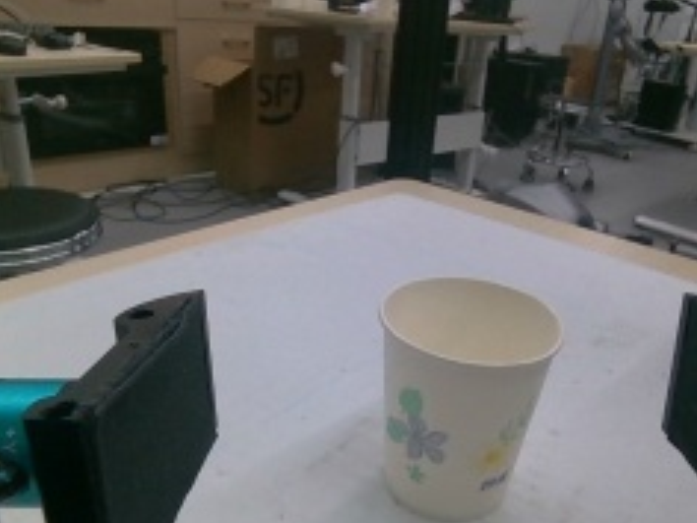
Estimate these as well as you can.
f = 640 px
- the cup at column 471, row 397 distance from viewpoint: 22 cm
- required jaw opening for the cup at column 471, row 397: 6 cm
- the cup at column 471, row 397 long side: 10 cm
